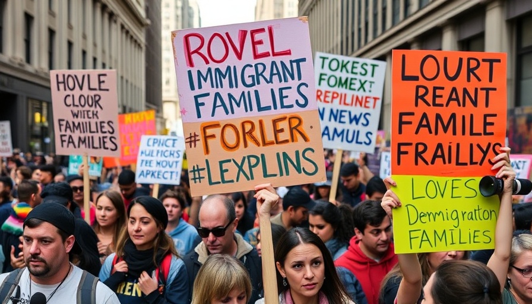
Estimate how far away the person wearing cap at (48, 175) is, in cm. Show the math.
Edges: (44, 164), (44, 186)
Actual span ≈ 33.5 cm
Span in pixels = 186 - 164 = 22 px
Focal length ≈ 590 px
Depth = focal length · actual span / span in pixels = 590 · 33.5 / 22 = 898.4 cm
